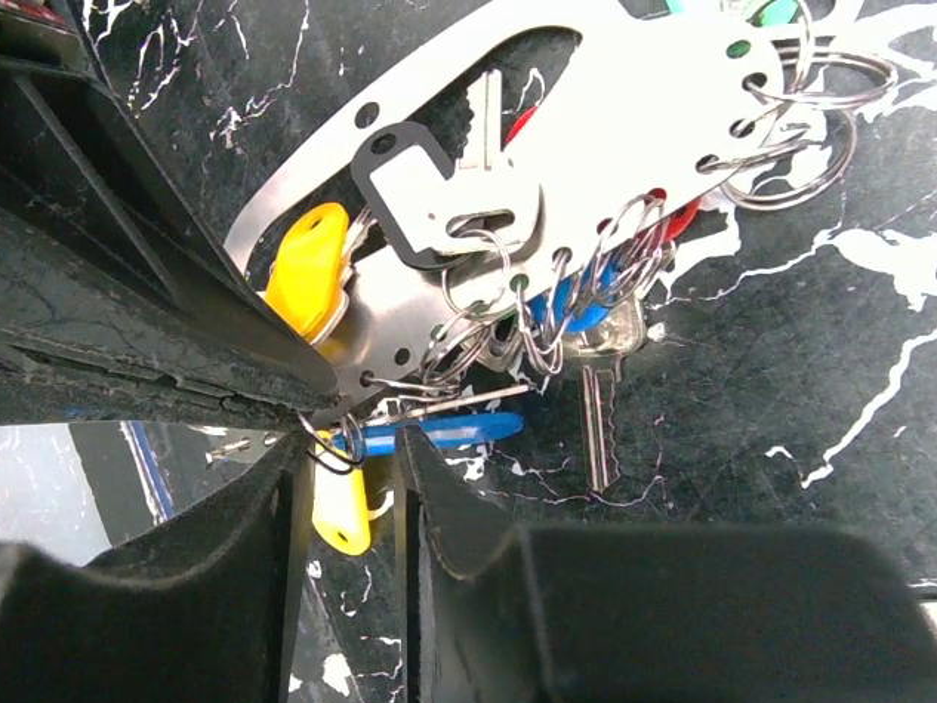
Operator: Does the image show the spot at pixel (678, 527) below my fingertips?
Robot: Yes.
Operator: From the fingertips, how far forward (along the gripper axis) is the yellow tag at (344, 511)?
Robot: ~0.8 centimetres.
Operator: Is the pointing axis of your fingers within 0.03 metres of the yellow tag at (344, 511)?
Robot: No.
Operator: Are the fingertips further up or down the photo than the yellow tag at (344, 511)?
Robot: Up.
